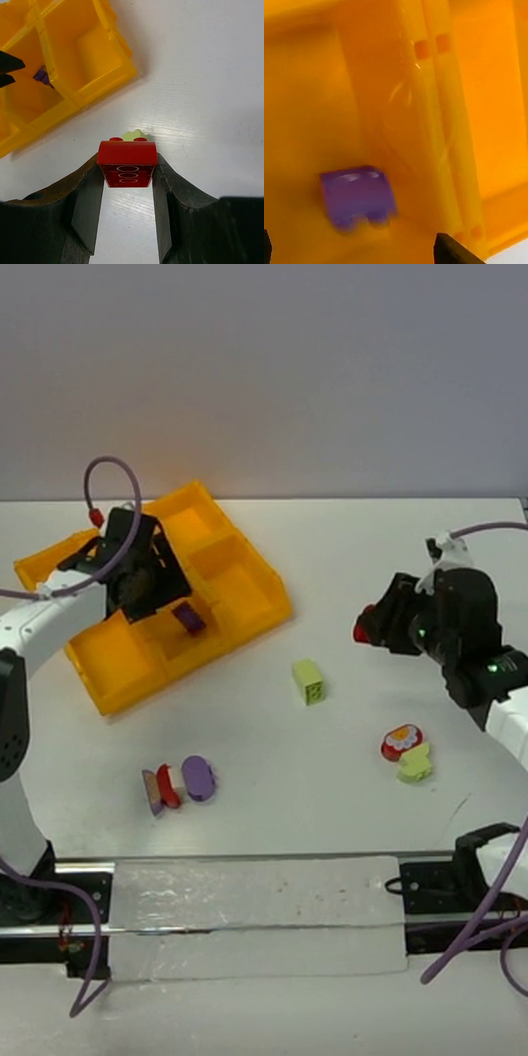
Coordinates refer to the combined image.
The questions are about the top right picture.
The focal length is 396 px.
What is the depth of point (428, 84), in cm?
16.0
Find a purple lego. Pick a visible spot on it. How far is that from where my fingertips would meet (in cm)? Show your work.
Where the fingertips would meet: at (350, 238), depth ~ 14.9 cm
Purple lego: at (359, 195), depth ~ 21.0 cm
Ahead = object depth - fingertip depth = 21.0 - 14.9 = 6.1 cm
Right of the fingertips ~ 0.2 cm
Down from the fingertips ~ -1.6 cm
Straight-line distance = sqrt(ahead**2 + right**2 + down**2) = sqrt(6.1**2 + 0.2**2 + (-1.6)**2) = 6.3 cm
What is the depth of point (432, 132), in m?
0.167
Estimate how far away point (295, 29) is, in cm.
20.6
